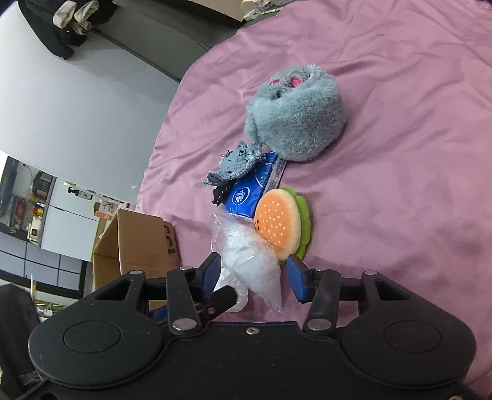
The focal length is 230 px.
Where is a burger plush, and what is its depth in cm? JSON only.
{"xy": [282, 221], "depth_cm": 17.2}
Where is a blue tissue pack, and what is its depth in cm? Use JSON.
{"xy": [245, 195], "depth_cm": 22.0}
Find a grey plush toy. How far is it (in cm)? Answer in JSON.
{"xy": [296, 113], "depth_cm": 16.4}
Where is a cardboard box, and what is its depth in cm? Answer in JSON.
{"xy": [137, 241], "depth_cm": 27.1}
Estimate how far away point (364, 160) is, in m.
0.166
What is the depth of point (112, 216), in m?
1.643
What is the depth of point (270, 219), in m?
0.180
